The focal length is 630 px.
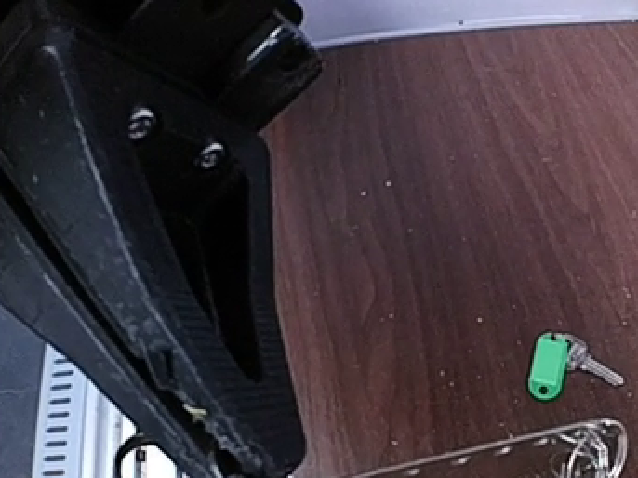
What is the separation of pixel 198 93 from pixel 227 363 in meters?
0.061

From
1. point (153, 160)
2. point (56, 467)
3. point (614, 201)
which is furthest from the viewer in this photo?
point (614, 201)

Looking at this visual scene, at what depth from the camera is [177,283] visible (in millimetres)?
97

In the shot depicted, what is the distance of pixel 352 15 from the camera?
68.4cm

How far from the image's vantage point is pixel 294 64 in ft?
0.459

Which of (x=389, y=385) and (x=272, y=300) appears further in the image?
(x=389, y=385)

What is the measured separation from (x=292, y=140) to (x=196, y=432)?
47.3 cm

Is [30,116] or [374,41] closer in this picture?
[30,116]

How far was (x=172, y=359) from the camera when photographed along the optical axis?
92 mm

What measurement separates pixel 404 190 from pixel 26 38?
1.392 ft

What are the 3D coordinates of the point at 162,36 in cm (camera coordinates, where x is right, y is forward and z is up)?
(-3.1, 12.0, 4.1)

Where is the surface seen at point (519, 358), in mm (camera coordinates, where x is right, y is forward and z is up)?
(135, 405, -79)

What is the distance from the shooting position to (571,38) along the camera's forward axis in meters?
0.602

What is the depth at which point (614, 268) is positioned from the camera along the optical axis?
0.436 meters

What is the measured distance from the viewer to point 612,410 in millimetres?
372

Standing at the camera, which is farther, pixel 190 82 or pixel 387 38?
pixel 387 38

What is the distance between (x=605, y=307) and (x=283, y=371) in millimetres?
373

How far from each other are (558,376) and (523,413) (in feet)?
0.114

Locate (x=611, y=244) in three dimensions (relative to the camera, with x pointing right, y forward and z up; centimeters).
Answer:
(22.3, 44.9, -0.2)

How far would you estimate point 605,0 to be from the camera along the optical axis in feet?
2.225

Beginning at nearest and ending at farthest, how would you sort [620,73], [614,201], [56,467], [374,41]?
[56,467]
[614,201]
[620,73]
[374,41]

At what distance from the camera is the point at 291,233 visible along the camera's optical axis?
19.36 inches

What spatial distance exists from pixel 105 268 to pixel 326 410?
32.9 cm
